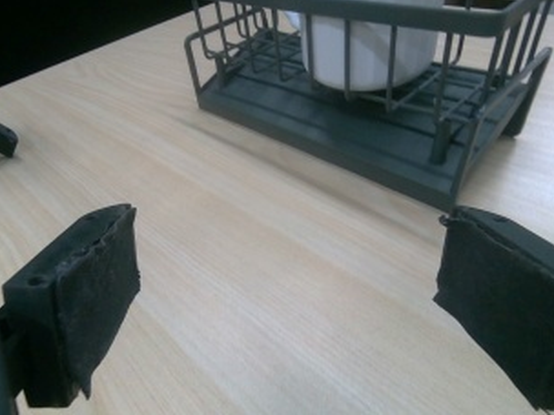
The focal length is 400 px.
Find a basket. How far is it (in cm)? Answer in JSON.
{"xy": [409, 133], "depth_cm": 24.3}
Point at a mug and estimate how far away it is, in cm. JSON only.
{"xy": [325, 68], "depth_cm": 23.8}
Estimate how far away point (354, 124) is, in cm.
26.3
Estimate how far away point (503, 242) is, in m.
0.08
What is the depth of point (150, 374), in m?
0.17
